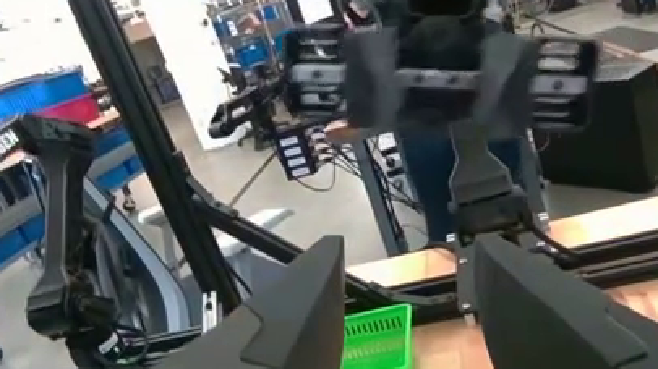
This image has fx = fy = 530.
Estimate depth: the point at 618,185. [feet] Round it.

approximately 8 ft

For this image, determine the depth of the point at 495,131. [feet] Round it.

approximately 1 ft

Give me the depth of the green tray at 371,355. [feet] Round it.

approximately 2 ft

